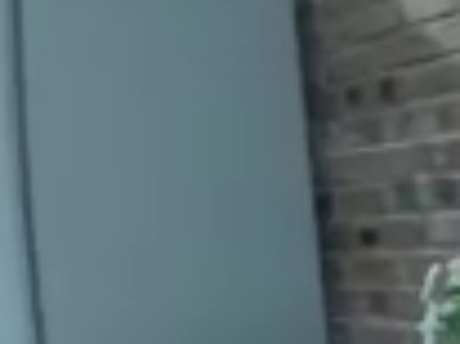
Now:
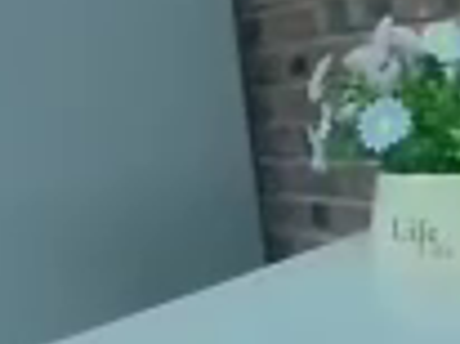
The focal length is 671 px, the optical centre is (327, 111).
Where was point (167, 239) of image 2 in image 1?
out of view
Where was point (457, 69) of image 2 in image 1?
out of view
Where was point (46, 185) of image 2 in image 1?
out of view
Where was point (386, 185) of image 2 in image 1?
out of view
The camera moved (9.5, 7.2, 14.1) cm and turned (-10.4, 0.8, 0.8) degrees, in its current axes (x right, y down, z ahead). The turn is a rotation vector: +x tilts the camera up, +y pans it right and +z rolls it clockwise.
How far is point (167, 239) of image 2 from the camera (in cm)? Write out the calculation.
Match in image 1: out of view, so can't triangulate
Depth ≈ 86.6 cm
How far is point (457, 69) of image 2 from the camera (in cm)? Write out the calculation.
Match in image 1: out of view, so can't triangulate
Depth ≈ 43.5 cm
